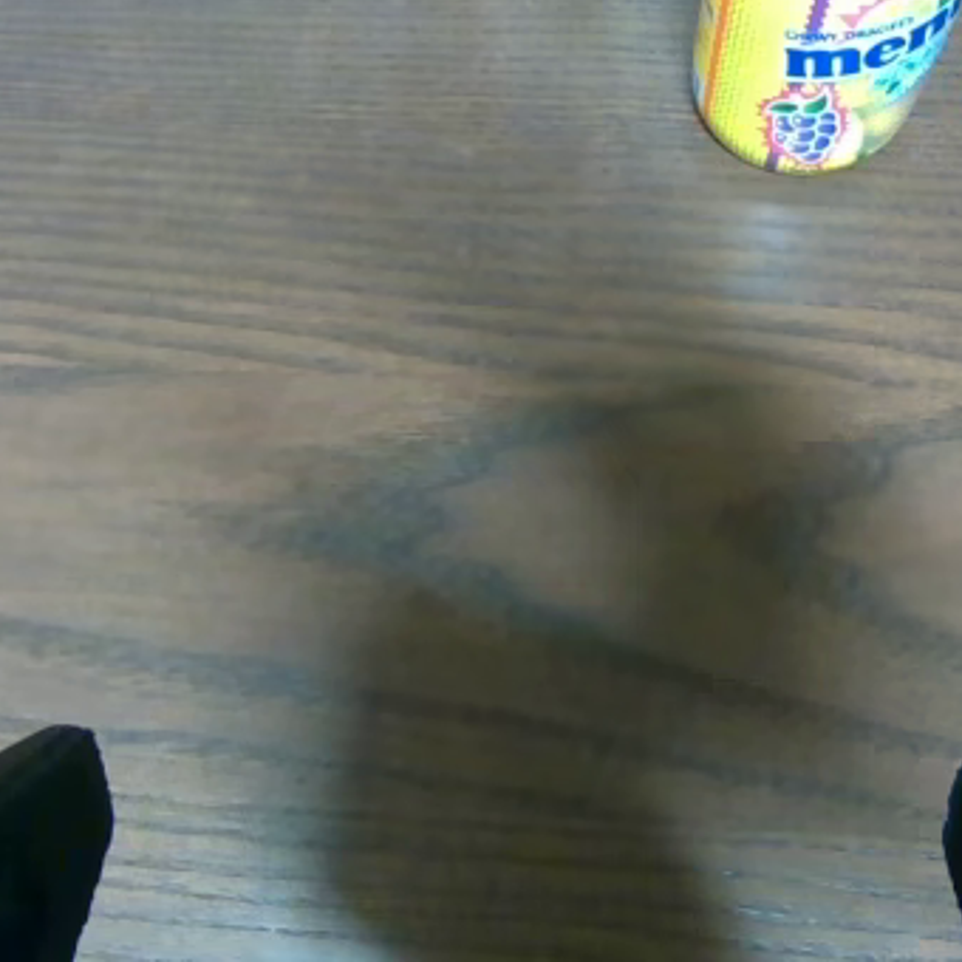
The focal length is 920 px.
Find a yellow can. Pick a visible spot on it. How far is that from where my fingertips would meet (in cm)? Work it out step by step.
Where the fingertips would meet: at (509, 778), depth ≈ 9.5 cm
Yellow can: at (824, 46), depth ≈ 19.4 cm
Ahead = object depth − fingertip depth = 19.4 − 9.5 = 9.9 cm
Right of the fingertips ≈ 6.6 cm
Down from the fingertips ≈ -12.0 cm
Straight-line distance = √(ahead² + right² + down²) = √(9.9² + 6.6² + (-12.0)²) = 16.9 cm
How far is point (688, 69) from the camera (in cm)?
24.8
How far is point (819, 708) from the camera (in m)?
0.189
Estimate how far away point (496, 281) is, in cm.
22.8
